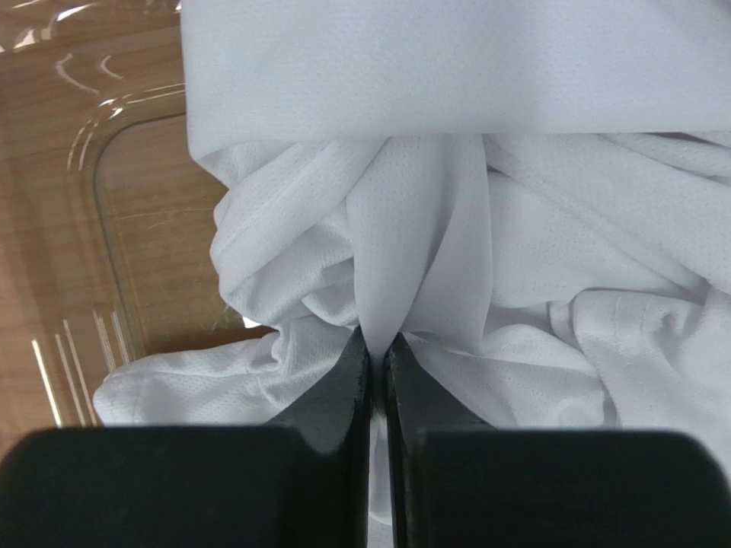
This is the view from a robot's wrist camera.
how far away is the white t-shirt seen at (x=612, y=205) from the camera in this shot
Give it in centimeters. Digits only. 12.7
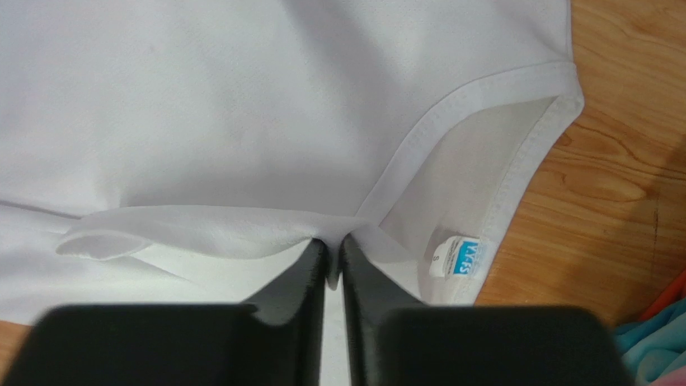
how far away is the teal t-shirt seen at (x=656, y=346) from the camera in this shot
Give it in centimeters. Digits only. 18.5
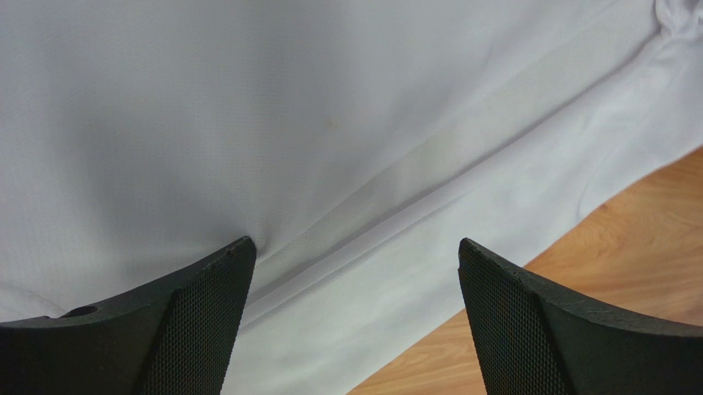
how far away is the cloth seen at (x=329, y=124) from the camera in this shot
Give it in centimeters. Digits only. 14.8
